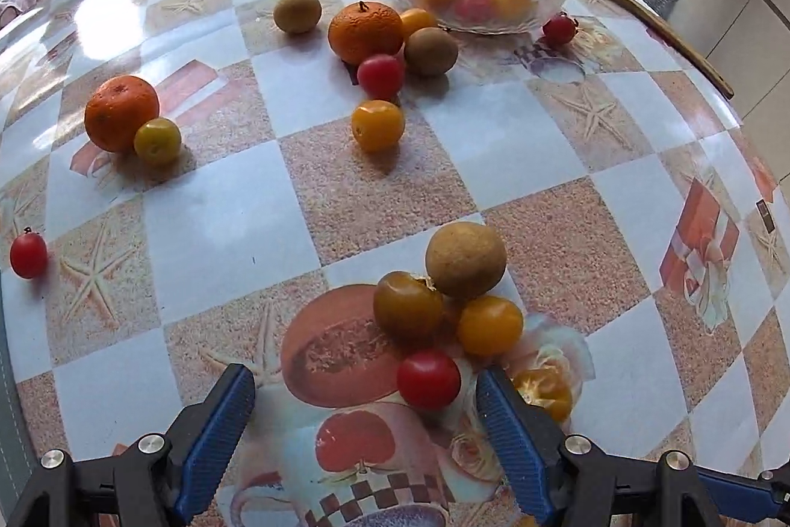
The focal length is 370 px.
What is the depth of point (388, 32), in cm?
14.4
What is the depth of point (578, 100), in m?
0.166
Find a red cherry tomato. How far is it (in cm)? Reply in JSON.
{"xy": [429, 379], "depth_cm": 10.8}
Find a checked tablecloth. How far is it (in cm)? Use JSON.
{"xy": [217, 215], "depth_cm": 14.0}
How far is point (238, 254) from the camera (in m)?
0.135
